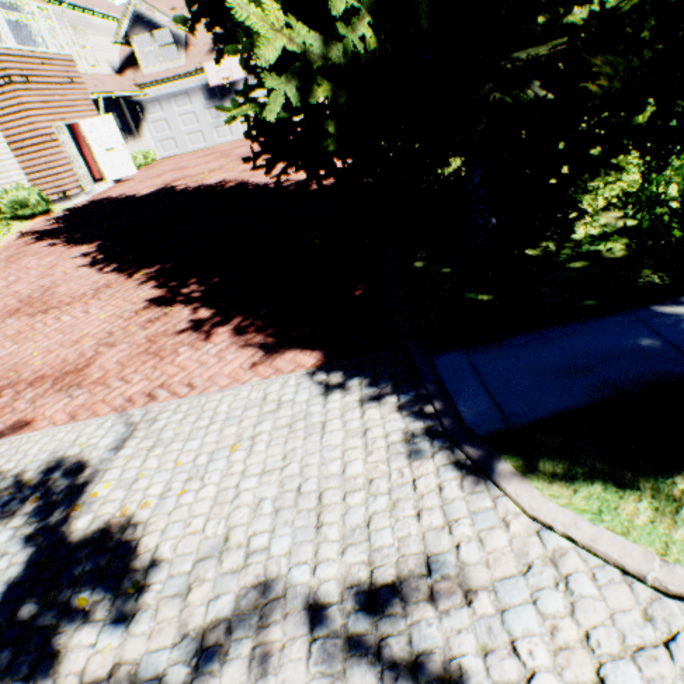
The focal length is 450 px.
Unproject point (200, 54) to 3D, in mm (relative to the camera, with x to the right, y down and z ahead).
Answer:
(-6971, -14338, 21542)

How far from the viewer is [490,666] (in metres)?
2.37

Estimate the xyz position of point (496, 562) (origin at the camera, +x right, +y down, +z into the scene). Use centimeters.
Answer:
(94, 130, 276)

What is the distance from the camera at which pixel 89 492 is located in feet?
14.3

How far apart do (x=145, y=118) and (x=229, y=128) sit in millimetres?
4171

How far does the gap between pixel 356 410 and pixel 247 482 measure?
3.67ft

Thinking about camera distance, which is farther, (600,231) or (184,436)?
(600,231)

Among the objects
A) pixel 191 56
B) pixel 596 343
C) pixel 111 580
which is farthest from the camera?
pixel 191 56

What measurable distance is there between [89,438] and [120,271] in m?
4.98

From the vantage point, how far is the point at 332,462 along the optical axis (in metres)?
3.81

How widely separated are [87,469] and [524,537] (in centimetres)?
401

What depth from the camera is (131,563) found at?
3534mm

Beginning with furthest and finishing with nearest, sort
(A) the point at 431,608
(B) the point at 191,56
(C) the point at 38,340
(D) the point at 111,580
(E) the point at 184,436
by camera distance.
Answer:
(B) the point at 191,56, (C) the point at 38,340, (E) the point at 184,436, (D) the point at 111,580, (A) the point at 431,608

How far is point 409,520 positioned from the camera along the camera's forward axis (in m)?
3.17

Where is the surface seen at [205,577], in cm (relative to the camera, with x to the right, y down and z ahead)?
(-89, 156, 327)

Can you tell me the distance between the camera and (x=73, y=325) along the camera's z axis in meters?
7.74

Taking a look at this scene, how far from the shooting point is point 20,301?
9.21 metres

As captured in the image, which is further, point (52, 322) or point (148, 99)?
point (148, 99)

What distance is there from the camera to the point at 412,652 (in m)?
2.52

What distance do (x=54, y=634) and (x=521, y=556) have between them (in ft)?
9.91

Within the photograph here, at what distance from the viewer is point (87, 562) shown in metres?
3.65

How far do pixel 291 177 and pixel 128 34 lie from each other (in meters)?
16.2
